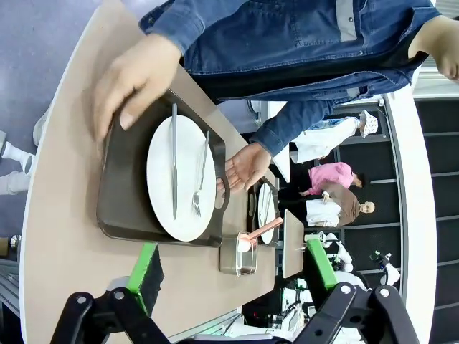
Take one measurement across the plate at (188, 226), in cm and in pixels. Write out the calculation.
Physical size: about 25.2 cm
Edges: (181, 115), (181, 240)
Size in pixels = 240 - 115 = 125 px
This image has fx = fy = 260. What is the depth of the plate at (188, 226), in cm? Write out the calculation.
Depth = focal length * physical size / size in pixels = 260 * 25.2 / 125 = 52.4 cm
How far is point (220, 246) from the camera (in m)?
0.68
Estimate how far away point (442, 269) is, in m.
2.92
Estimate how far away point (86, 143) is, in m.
0.33
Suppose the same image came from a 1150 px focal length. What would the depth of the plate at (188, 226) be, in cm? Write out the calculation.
Depth = focal length * physical size / size in pixels = 1150 * 25.2 / 125 = 231.8 cm
